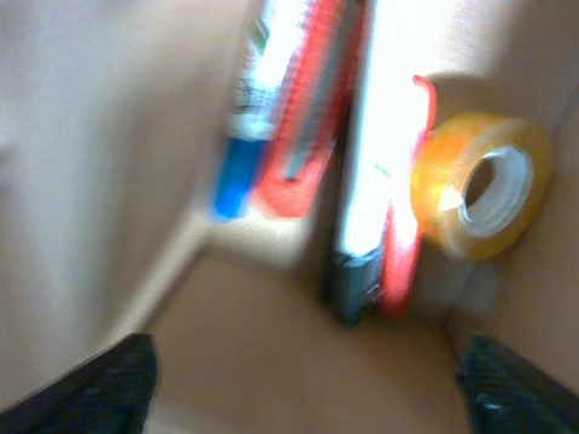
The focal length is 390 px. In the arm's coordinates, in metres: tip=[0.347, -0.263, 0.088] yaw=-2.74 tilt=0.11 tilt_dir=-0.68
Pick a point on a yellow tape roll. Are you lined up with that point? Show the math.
Yellow tape roll: pixel (481, 181)
Spot straight below the gripper: (311, 223)
Error right in the image ≈ 0.072 m
Error up in the image ≈ 0.022 m
Image right, in the arm's axes = (cos(yaw), sin(yaw)) = (cos(-2.74), sin(-2.74)) = (-0.920, -0.391)
Image up, in the arm's axes = (-sin(yaw), cos(yaw)) = (0.391, -0.920)
Move = error right × image right + error up × image up = 0.072 × (-0.920, -0.391) + 0.022 × (0.391, -0.920) = (-0.058, -0.048) m
Goal = tip + move = (0.347, -0.263) + (-0.058, -0.048) = (0.289, -0.311) m
Distance to move = √((-0.058)² + (-0.048)²) = 0.075 m
Lined up (within 0.02 m)? 0.075 ≥ 0.02, so no
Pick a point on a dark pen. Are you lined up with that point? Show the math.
Dark pen: pixel (351, 271)
Spot straight below the gripper: (311, 223)
Error right in the image ≈ 0.017 m
Error up in the image ≈ -0.011 m
Image right, in the arm's axes = (cos(yaw), sin(yaw)) = (cos(-2.74), sin(-2.74)) = (-0.920, -0.391)
Image up, in the arm's axes = (-sin(yaw), cos(yaw)) = (0.391, -0.920)
Move = error right × image right + error up × image up = 0.017 × (-0.920, -0.391) + (-0.011) × (0.391, -0.920) = (-0.020, 0.003) m
Goal = tip + move = (0.347, -0.263) + (-0.020, 0.003) = (0.327, -0.260) m
Distance to move = √((-0.020)² + 0.003²) = 0.02022 m
Lined up (within 0.02 m)? 0.02022 ≥ 0.02, so no
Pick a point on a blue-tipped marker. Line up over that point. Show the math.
Blue-tipped marker: pixel (237, 181)
Spot straight below the gripper: (311, 223)
Error right in the image ≈ -0.031 m
Error up in the image ≈ 0.023 m
Image right, in the arm's axes = (cos(yaw), sin(yaw)) = (cos(-2.74), sin(-2.74)) = (-0.920, -0.391)
Image up, in the arm's axes = (-sin(yaw), cos(yaw)) = (0.391, -0.920)
Move = error right × image right + error up × image up = -0.031 × (-0.920, -0.391) + 0.023 × (0.391, -0.920) = (0.038, -0.009) m
Goal = tip + move = (0.347, -0.263) + (0.038, -0.009) = (0.385, -0.272) m
Distance to move = √(0.038² + (-0.009)²) = 0.039 m
Lined up to begin with (within 0.02 m)? 0.039 ≥ 0.02, so no
